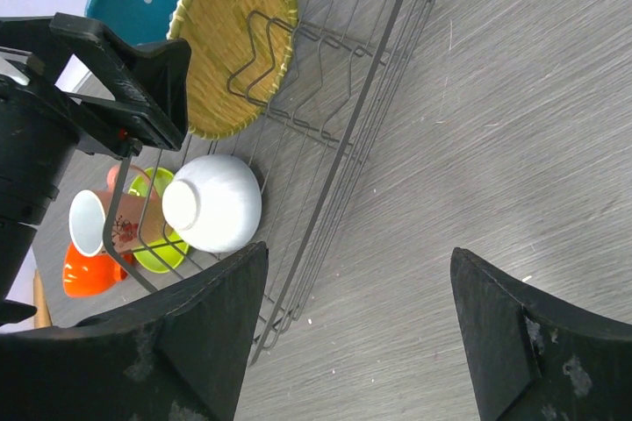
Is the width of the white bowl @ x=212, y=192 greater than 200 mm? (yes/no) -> no
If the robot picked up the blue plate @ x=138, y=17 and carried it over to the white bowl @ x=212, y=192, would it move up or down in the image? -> down
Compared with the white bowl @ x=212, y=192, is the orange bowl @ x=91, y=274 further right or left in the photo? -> left
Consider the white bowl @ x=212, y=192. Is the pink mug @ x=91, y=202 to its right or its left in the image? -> left
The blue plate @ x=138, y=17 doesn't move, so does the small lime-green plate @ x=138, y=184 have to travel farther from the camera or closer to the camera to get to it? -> closer
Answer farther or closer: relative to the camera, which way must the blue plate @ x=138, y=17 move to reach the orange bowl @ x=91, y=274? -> farther
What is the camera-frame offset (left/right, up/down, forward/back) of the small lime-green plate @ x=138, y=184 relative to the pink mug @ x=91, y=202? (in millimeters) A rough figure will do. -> right 29 mm, up 25 mm, forward 49 mm
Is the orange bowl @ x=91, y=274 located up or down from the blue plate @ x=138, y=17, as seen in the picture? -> down
